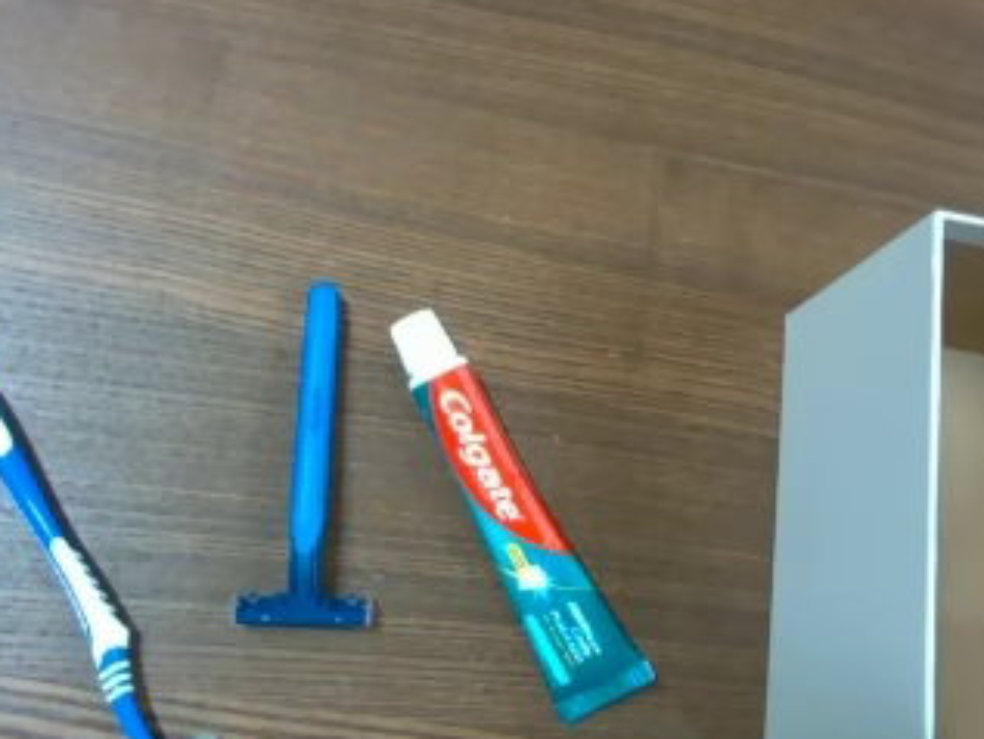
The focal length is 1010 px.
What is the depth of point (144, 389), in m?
0.324
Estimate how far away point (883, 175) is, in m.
0.412
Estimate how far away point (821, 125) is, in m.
0.409
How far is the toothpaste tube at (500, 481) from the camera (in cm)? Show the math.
Physical size ≈ 14.4 cm
Edge pixels: (416, 312), (610, 701)
Size in pixels = √((610 - 416)² + (701 - 312)²) = 435 px
Distance from the camera = focal length · physical size / size in pixels = 1010 · 14.4 / 435 = 33.4 cm
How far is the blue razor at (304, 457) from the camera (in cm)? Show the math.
Physical size ≈ 10.1 cm
Edge pixels: (304, 318), (304, 625)
Size in pixels = 625 - 318 = 307 px
Distance from the camera = focal length · physical size / size in pixels = 1010 · 10.1 / 307 = 33.2 cm
